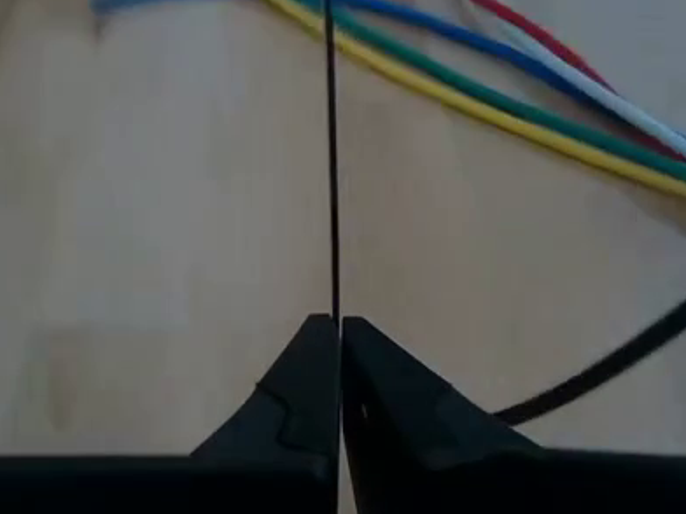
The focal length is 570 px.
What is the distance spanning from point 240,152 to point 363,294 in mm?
67

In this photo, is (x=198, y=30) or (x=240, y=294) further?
(x=198, y=30)

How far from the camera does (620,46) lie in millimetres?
240

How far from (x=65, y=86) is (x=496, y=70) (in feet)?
0.54

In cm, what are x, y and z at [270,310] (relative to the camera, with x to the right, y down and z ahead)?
(-2.1, 1.5, 16.3)

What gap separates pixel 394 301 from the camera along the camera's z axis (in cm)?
16.9

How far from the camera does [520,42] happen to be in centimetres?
23.2

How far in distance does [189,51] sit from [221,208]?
0.08 metres

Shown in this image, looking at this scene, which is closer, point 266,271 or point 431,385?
point 431,385

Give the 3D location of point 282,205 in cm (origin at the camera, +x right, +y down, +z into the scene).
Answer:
(-2.0, -1.7, 18.4)

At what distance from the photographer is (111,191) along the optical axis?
180 millimetres

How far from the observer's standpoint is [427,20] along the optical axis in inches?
9.25

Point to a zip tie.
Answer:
(329, 123)

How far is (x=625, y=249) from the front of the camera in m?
0.19

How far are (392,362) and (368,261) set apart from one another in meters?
0.09

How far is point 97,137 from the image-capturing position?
0.19 m

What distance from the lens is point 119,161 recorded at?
0.19m
